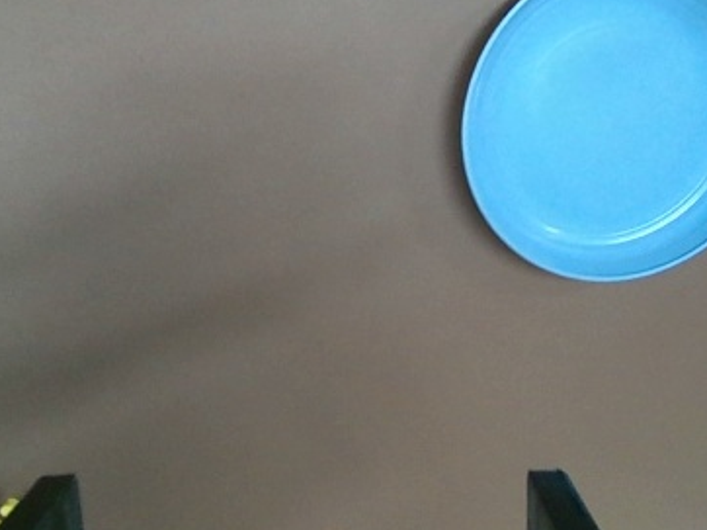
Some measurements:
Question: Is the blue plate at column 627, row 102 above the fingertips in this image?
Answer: Yes.

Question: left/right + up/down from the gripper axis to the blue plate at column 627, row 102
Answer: Move the gripper 0.179 m to the right and 0.089 m up.

